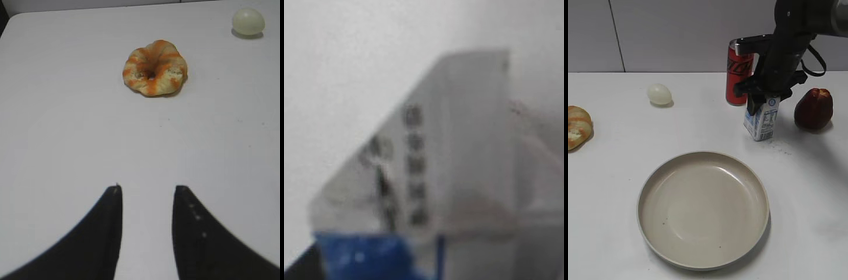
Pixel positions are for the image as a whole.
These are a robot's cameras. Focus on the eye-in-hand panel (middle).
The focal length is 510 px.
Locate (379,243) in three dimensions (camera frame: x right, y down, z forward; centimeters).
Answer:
(-0.5, 1.2, 6.1)

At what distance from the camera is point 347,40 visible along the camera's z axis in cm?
15.4

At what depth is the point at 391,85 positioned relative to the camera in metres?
0.155

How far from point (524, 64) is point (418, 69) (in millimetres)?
32

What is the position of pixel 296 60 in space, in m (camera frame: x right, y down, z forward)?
(-0.038, -0.024, 0.158)

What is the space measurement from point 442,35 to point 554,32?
33 millimetres

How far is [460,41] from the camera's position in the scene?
0.150m

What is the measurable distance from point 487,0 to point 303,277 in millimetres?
95

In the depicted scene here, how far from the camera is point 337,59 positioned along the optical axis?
156 millimetres

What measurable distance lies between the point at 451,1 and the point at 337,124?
5.1cm

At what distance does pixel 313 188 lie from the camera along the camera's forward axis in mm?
165

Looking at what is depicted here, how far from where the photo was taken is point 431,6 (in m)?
0.149

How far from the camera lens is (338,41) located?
6.09 inches

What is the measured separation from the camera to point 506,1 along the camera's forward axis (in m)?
0.146
